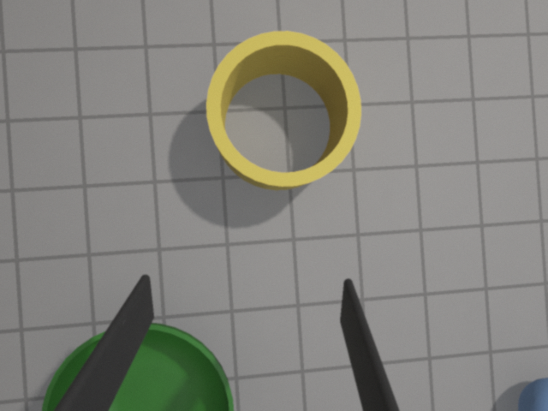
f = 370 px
A string stretched from the bowl @ (157, 375) to the spot at pixel (482, 401) would measure 240 millimeters.
The camera is separated from the bowl @ (157, 375) by 254 millimeters.
The estimated distance from the spot at pixel (2, 132) to the spot at pixel (38, 209) is 58 millimeters.
The depth at the spot at pixel (88, 300) is 254 millimeters.
